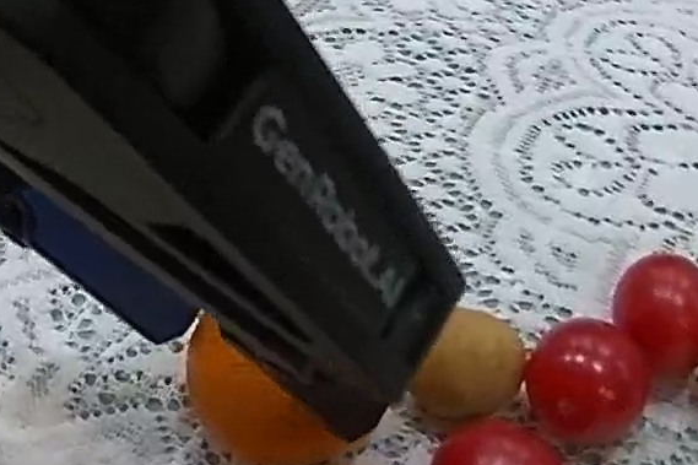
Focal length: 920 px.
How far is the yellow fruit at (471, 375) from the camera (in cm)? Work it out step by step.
True span ≈ 2.6 cm
Edge pixels: (446, 417), (504, 321)
Span in the image = √((504 - 446)² + (417 - 321)²) = 112 px
Distance from the camera = focal length × true span / span in the image = 920 × 2.6 / 112 = 21.4 cm
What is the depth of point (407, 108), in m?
0.301
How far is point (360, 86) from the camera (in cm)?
30.7
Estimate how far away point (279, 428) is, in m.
0.191
